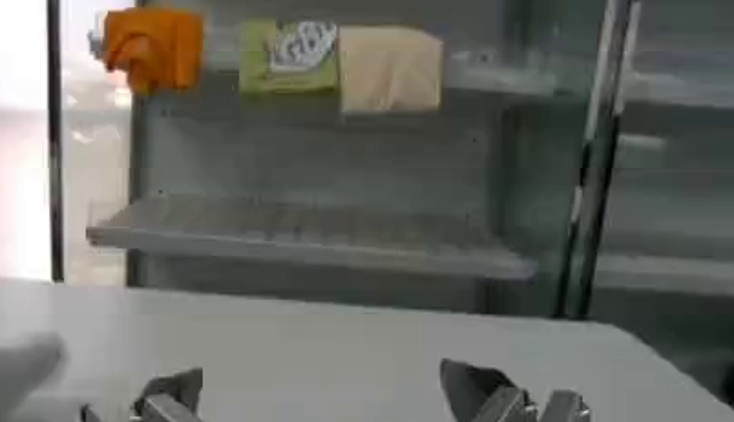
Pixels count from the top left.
Question: What's the range from the camera to pixel (466, 24)? Answer in a sentence.
Answer: The distance from the camera to pixel (466, 24) is 1545 mm.

Question: Give me the range from the camera to pixel (402, 64). Answer in a sentence.
Answer: The range from the camera to pixel (402, 64) is 1159 mm.

Question: How far is pixel (546, 302) to pixel (603, 313)? Answer in a sentence.
Answer: Pixel (546, 302) and pixel (603, 313) are 558 mm apart.

Question: Is pixel (11, 161) at a shallower depth than pixel (557, 315)? Reply YES or NO.
Answer: NO.

Question: what is distance of pixel (603, 313) to the camera
Answer in a sentence.
Answer: The camera sees pixel (603, 313) at a depth of 1656 mm.

